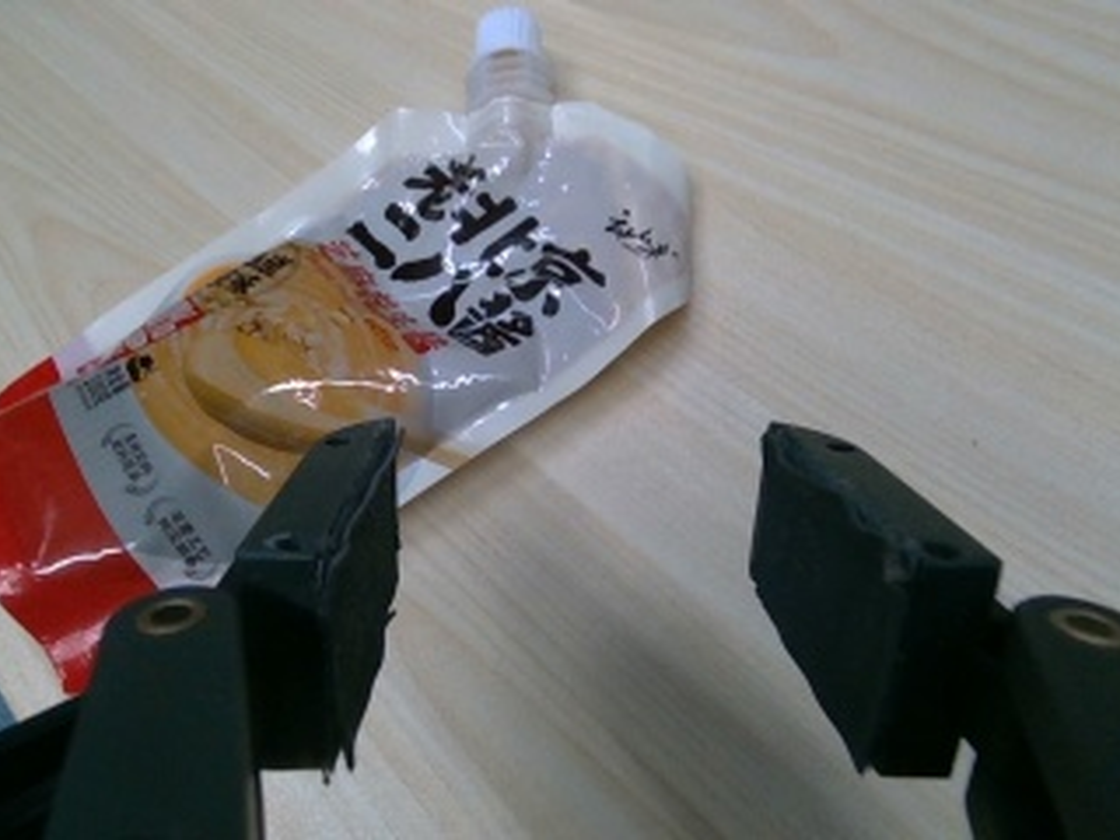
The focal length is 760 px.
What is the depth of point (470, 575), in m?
0.144
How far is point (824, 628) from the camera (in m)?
0.081
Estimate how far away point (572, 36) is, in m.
0.210
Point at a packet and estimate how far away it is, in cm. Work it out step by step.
Location: (435, 288)
Endpoints: (8, 608), (633, 123)
Size in the image = √((633 - 8)² + (608 - 123)²) = 791 px
Real size ≈ 16.2 cm
Distance from the camera = focal length × real size / size in the image = 760 × 16.2 / 791 = 15.6 cm
